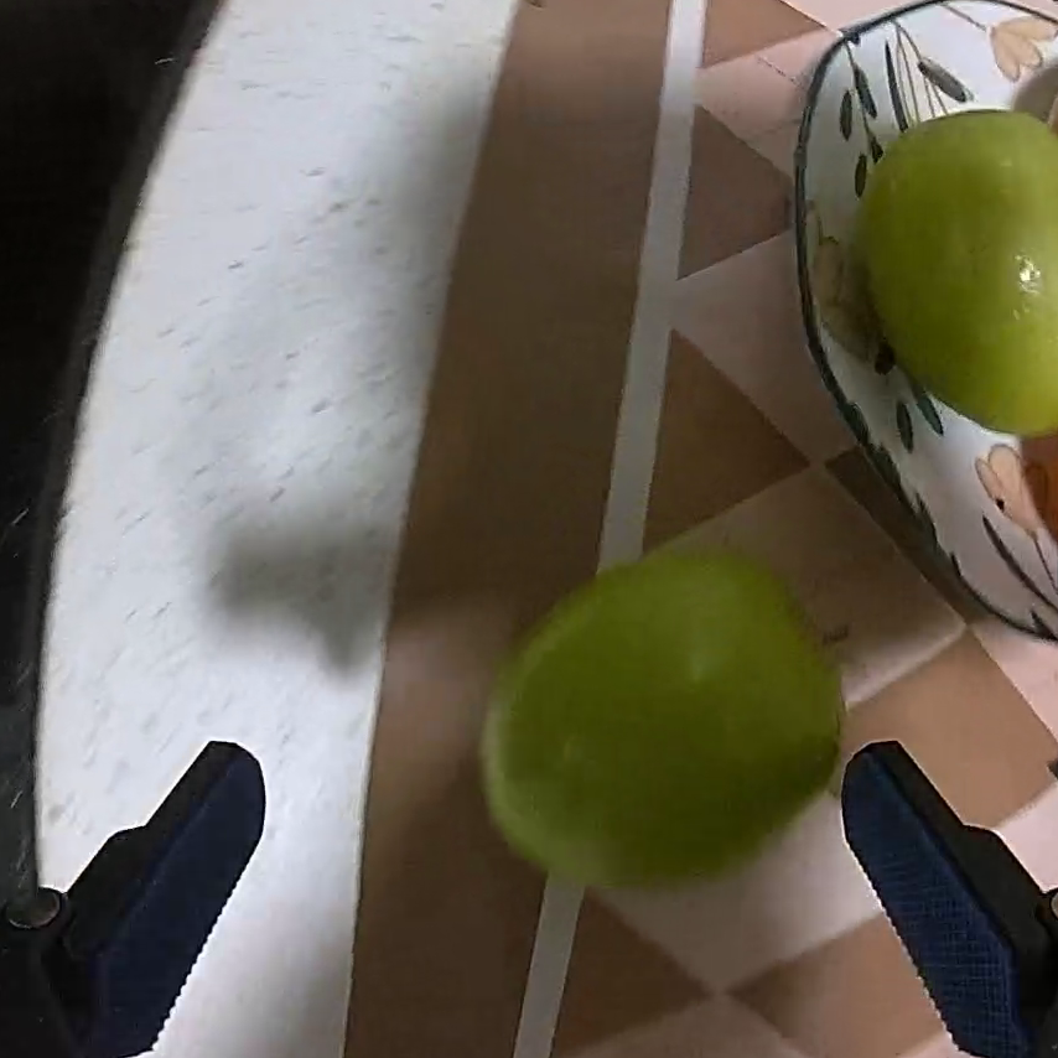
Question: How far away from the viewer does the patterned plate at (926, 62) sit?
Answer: 140mm

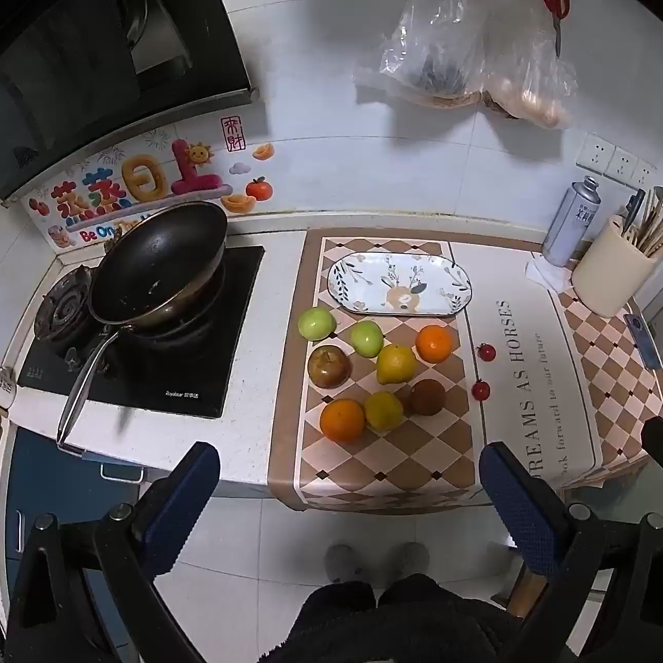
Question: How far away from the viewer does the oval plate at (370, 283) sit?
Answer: 612mm

